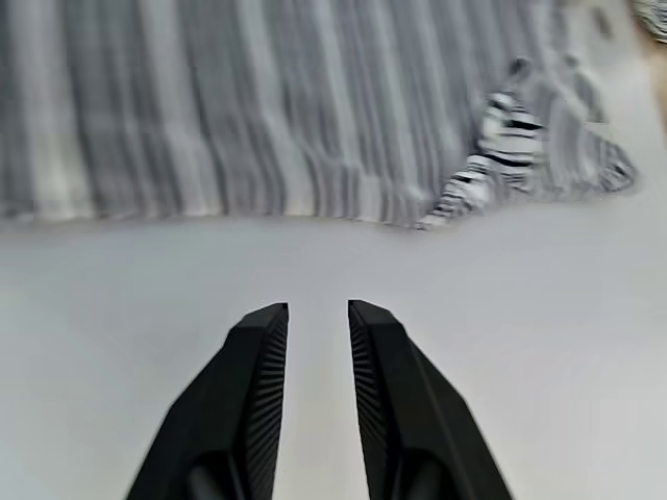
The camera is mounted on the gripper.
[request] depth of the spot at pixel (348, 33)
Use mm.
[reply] 188 mm
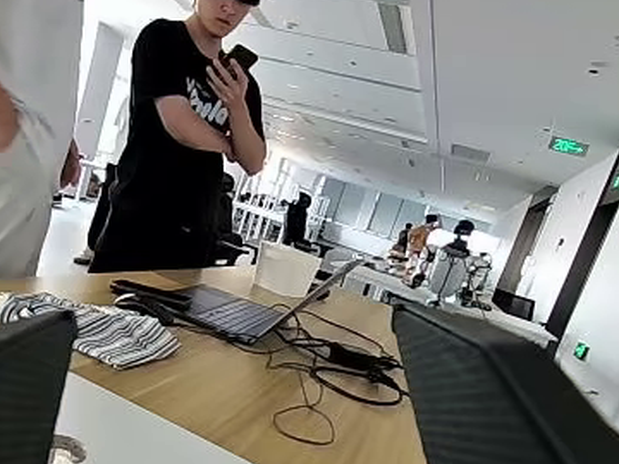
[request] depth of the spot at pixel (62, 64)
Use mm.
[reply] 885 mm
